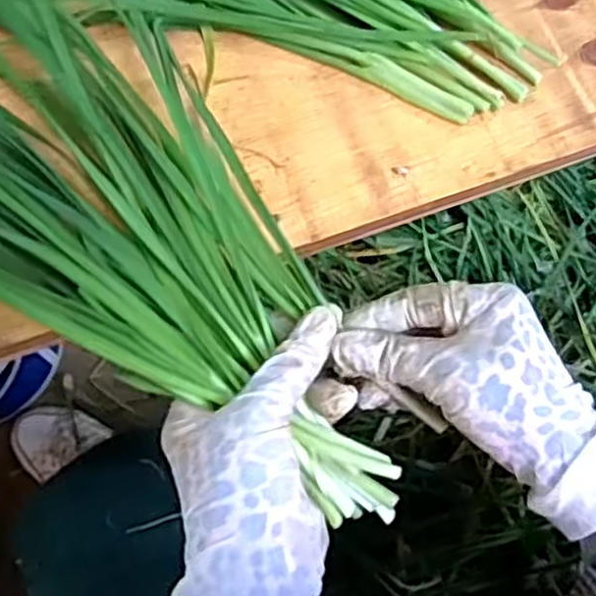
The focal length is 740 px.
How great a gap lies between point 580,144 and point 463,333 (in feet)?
0.539

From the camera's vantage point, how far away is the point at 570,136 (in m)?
0.419

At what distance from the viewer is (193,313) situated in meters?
0.361

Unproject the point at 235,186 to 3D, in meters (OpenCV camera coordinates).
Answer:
(-0.029, -0.057, 0.368)

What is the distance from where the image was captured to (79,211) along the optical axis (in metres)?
0.385

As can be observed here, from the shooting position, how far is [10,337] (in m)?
0.403

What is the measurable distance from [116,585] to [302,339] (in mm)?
233

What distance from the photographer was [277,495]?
1.038ft

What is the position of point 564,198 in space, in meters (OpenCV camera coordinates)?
(0.391, -0.145, 1.025)

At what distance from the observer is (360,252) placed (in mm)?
1013

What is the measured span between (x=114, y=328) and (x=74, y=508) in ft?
0.630

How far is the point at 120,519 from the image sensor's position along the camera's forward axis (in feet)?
1.618

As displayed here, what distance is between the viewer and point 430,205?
0.417 metres

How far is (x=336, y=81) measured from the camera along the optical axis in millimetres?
446

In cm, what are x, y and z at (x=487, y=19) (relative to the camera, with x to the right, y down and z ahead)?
(11.5, -17.0, 41.9)
